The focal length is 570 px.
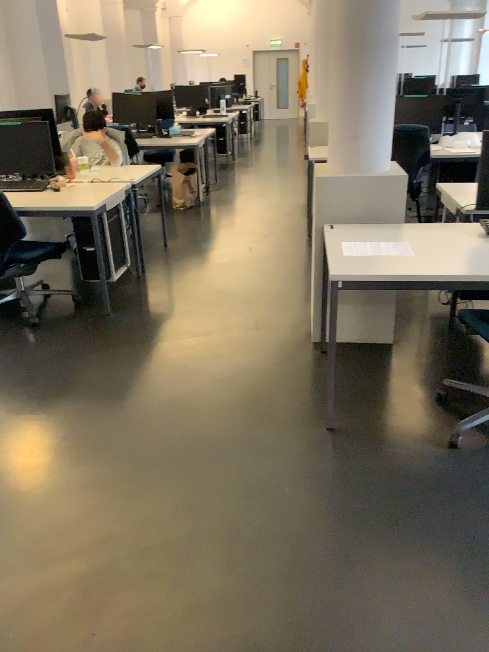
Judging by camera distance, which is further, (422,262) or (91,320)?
(91,320)

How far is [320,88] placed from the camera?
2998 millimetres

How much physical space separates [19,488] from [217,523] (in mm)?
803

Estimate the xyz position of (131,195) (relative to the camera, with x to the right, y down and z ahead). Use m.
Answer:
(-0.90, -1.04, 4.54)

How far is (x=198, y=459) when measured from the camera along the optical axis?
2379 millimetres

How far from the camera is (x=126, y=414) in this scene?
2.71 m

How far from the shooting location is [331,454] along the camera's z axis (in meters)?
2.38

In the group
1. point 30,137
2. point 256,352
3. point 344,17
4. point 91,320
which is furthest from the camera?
point 30,137

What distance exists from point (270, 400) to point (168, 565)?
108 cm

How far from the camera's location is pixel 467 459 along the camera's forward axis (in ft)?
7.55

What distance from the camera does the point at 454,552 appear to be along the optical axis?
6.15ft

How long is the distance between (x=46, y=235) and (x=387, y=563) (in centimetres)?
294

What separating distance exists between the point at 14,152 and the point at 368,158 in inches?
103

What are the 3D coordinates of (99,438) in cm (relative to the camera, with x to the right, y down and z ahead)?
(-64, 50, 253)

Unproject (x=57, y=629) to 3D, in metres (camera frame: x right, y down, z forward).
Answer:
(-0.54, 0.88, 1.66)

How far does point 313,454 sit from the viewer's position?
7.82 ft

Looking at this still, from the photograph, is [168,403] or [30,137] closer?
[168,403]

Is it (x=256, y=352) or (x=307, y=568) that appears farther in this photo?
(x=256, y=352)

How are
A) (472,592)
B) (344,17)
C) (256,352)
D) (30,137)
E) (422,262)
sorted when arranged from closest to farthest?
(472,592)
(422,262)
(344,17)
(256,352)
(30,137)

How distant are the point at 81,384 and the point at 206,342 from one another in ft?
2.57

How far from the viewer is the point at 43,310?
12.7 ft

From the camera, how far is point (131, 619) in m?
1.68

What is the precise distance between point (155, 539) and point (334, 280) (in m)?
1.18
